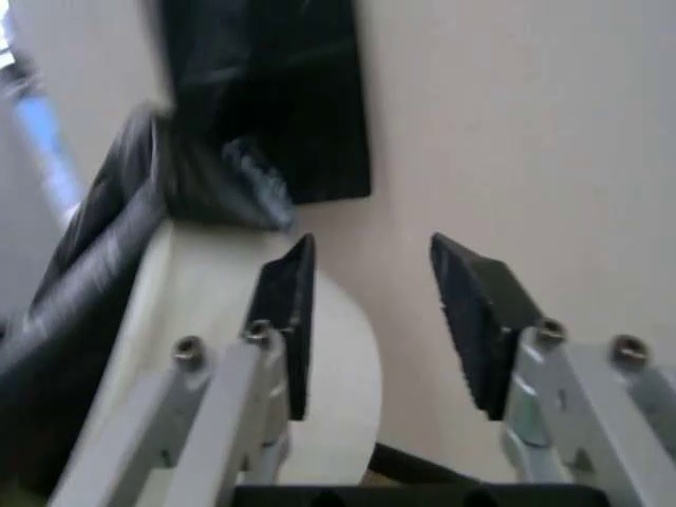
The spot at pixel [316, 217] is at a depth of 46 cm.
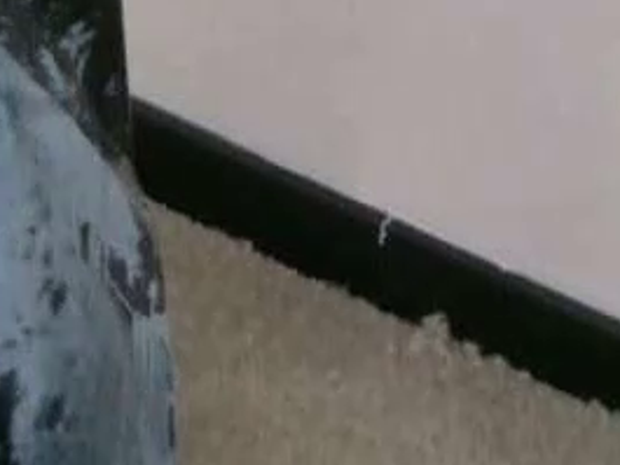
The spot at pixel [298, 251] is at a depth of 51 cm.
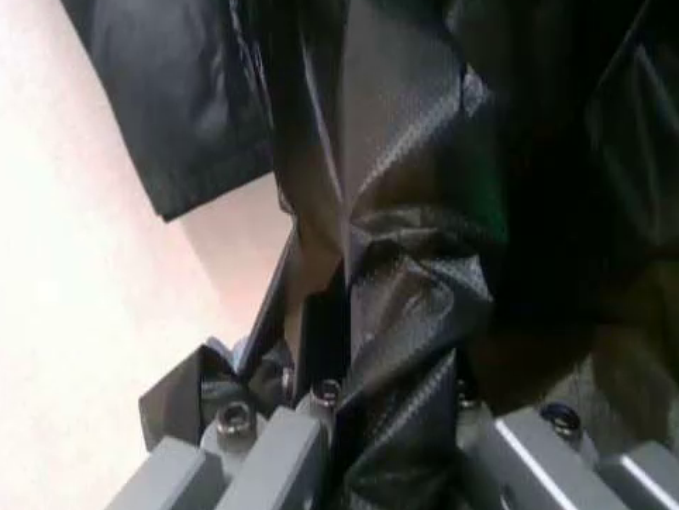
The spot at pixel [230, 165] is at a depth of 26 cm.
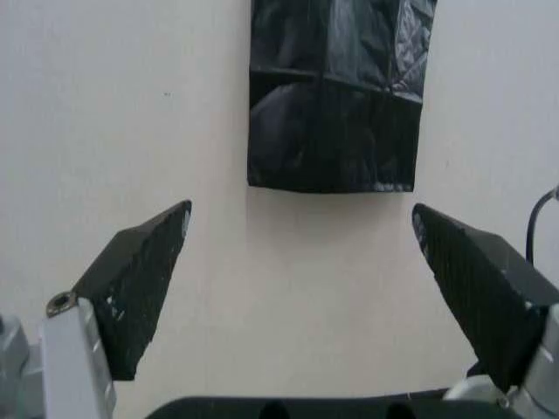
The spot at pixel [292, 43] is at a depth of 38 cm.
